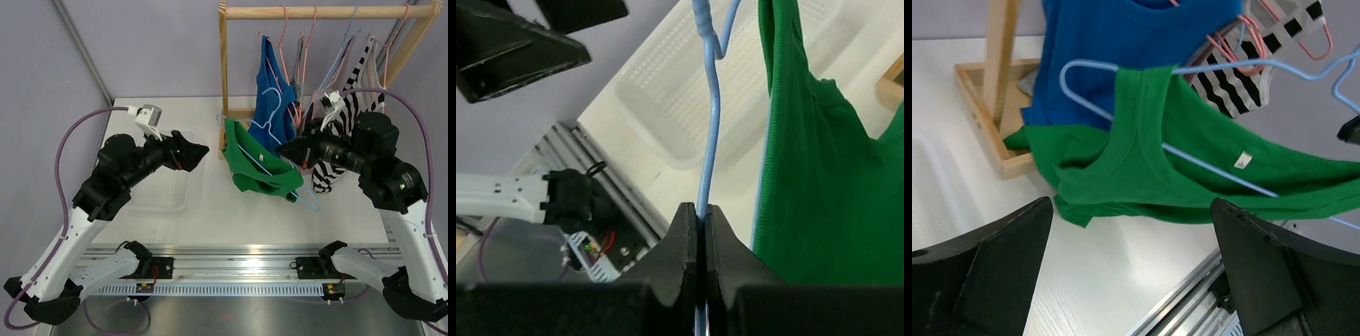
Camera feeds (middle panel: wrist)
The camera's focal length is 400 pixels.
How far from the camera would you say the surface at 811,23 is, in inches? 24.5 inches
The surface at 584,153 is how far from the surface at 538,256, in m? 0.220 metres
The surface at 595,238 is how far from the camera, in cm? 72.8 centimetres
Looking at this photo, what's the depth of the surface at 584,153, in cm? 83.2 centimetres
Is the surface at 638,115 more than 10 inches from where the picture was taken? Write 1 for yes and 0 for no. 1
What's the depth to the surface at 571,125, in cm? 91.9 centimetres
